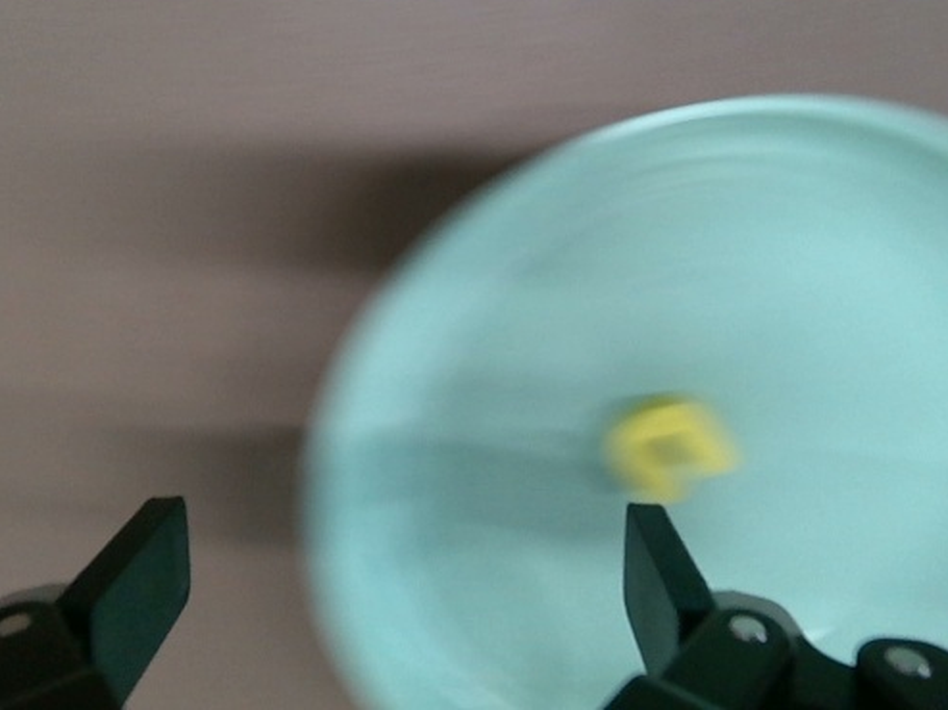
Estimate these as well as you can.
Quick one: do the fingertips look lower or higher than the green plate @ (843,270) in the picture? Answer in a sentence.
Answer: In the picture, the fingertips appear lower than the green plate @ (843,270).
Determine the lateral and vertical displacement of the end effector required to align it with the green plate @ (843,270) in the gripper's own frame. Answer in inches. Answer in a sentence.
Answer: Aligning the claw with the green plate @ (843,270) in the end effector's frame takes 4.1 in to the right and 2.1 in up.
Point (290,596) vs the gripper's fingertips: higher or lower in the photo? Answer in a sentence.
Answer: In the photo, point (290,596) appears lower than the gripper's fingertips.
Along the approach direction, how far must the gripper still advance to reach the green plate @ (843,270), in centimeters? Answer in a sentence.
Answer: Only counting the approach direction, the green plate @ (843,270) is forward of the fingertip plane by 2.4 cm.
